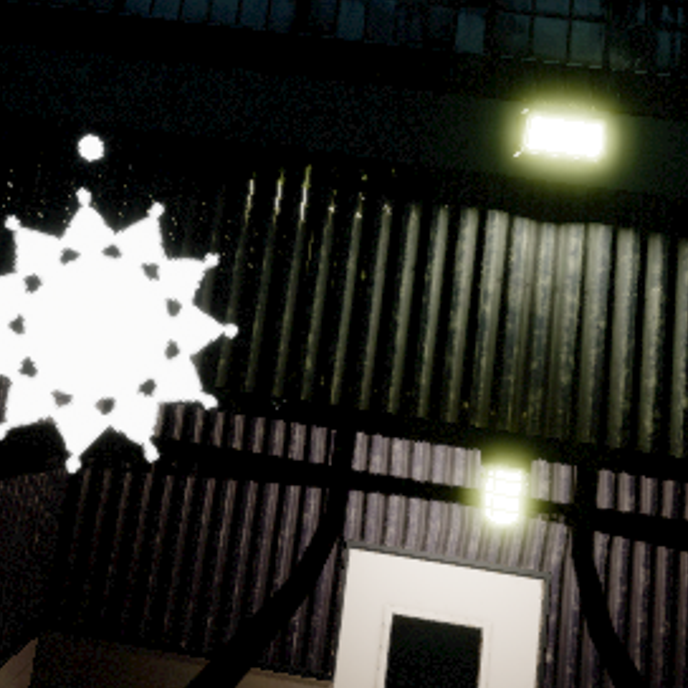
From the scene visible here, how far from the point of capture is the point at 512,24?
516 centimetres

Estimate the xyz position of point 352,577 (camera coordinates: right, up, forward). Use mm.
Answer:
(35, -1797, 6673)

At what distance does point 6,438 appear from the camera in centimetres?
496

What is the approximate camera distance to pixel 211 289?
4758mm

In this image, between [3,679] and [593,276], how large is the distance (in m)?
4.78

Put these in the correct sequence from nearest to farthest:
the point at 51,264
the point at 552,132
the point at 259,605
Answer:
the point at 51,264 → the point at 552,132 → the point at 259,605

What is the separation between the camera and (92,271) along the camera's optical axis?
23.3 inches

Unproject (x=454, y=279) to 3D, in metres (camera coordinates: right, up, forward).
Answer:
(0.63, 0.40, 4.85)

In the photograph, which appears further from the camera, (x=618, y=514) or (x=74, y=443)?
(x=618, y=514)

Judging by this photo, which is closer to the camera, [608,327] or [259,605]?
[608,327]

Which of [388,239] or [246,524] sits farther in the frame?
[246,524]

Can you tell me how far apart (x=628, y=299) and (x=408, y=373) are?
1.34m

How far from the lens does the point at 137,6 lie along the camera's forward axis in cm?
502

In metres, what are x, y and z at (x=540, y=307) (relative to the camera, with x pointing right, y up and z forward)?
(1.11, 0.24, 4.86)

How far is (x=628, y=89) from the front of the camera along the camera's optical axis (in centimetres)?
501

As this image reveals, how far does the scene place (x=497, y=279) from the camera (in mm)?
4862

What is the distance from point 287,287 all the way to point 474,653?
140 inches

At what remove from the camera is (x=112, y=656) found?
6482mm

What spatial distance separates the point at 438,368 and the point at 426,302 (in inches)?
15.2

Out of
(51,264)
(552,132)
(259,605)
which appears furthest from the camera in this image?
(259,605)

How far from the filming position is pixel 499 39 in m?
5.14

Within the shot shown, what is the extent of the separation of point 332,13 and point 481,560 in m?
4.28

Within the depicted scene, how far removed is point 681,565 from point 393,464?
2294 millimetres
